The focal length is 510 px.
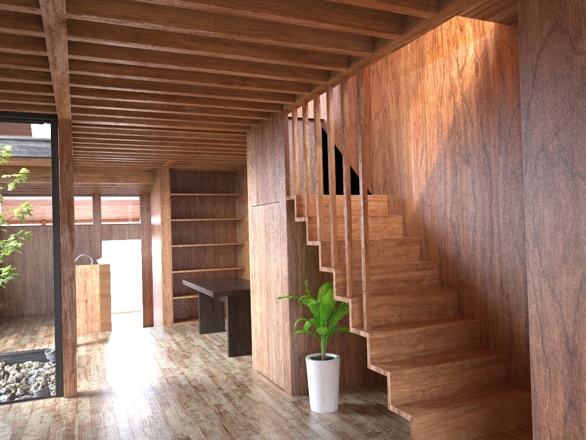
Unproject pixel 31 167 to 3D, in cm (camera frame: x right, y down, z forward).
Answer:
(-377, -78, 709)

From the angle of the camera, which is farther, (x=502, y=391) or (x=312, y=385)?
(x=312, y=385)

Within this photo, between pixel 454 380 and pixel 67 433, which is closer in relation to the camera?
pixel 454 380

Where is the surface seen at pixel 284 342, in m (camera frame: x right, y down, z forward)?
(-0.14, 0.98, 4.17)

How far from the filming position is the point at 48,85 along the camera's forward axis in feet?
11.3

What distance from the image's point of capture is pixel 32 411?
3869mm

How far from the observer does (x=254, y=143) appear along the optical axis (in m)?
4.75

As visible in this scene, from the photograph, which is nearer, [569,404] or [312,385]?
[569,404]

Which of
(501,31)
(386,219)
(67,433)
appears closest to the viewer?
(501,31)

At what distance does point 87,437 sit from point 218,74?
2.53m

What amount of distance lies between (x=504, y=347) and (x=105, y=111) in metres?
3.43

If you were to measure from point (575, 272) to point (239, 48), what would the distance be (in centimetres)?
204

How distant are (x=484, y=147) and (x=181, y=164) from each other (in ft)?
16.1

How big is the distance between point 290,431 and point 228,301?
7.31ft

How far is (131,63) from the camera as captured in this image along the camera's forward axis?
2.90 meters

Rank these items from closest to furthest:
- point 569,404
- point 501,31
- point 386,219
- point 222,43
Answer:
1. point 569,404
2. point 222,43
3. point 501,31
4. point 386,219

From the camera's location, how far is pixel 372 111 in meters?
4.41

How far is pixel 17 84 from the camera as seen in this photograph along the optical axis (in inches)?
133

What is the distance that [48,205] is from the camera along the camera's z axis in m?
9.07

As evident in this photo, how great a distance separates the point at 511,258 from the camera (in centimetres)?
302

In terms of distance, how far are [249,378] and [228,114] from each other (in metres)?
2.33

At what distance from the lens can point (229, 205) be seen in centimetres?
817

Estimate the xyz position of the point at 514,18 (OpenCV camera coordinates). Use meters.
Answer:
(1.23, -1.18, 2.92)
